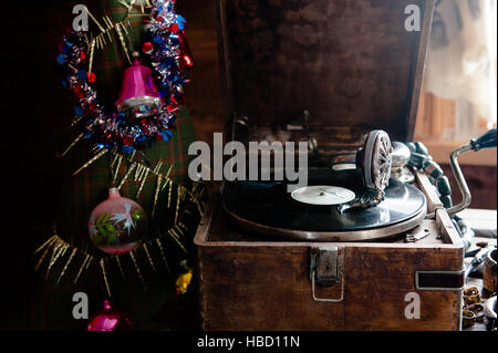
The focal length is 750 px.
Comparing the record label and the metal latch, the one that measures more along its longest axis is the record label.
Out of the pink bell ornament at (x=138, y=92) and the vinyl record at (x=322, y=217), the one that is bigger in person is the vinyl record.
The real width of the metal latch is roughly 0.035 m.
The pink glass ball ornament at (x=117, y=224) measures 0.071 m across.
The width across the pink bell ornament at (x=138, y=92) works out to 0.047 m.
